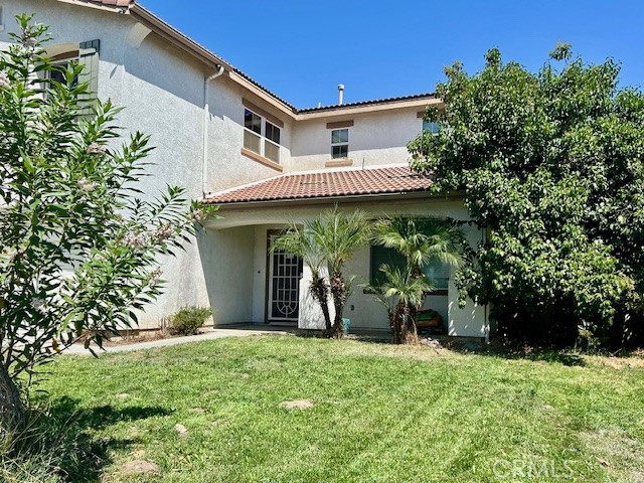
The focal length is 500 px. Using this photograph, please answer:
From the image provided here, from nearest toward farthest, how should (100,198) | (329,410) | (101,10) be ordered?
(100,198) → (329,410) → (101,10)

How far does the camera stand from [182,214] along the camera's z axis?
163 inches

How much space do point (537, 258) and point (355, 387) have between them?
14.8 ft

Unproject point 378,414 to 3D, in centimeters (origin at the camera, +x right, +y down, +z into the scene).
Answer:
(64, 193, 558)

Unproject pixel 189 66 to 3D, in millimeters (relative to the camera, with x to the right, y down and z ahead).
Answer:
(-3668, -4840, 13812)

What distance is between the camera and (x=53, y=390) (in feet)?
20.7

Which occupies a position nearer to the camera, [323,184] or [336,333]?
[336,333]

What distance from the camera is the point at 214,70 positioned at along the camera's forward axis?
14273 mm

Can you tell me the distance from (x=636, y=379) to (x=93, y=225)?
808 cm

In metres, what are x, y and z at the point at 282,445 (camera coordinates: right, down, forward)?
(-0.37, 1.87, 4.58)

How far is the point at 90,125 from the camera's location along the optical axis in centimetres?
355

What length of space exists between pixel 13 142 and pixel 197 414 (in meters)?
3.39

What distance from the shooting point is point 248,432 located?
16.2 ft

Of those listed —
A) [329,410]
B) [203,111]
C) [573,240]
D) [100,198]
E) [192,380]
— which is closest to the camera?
[100,198]

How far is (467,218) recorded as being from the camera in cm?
1141

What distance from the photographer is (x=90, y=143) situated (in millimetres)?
3604

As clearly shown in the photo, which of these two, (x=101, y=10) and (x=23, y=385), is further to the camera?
(x=101, y=10)

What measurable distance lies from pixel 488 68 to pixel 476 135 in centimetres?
170

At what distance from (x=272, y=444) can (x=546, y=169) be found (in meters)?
7.96

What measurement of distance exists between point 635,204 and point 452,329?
4.48 metres

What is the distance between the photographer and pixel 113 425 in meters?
5.02

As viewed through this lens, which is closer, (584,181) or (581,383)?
(581,383)

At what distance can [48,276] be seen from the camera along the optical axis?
3.78m
